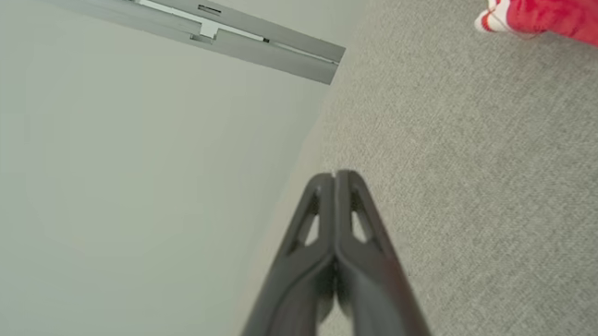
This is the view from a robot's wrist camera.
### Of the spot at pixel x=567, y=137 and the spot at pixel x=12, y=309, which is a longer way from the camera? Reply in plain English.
I'd go with the spot at pixel x=12, y=309.

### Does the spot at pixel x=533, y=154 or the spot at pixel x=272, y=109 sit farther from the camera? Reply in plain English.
The farther one is the spot at pixel x=272, y=109.

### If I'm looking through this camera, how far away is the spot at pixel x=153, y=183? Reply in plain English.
About 0.867 meters.

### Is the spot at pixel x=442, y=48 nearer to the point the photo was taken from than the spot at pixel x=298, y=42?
Yes

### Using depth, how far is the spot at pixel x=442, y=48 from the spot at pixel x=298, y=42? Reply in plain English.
0.527 meters

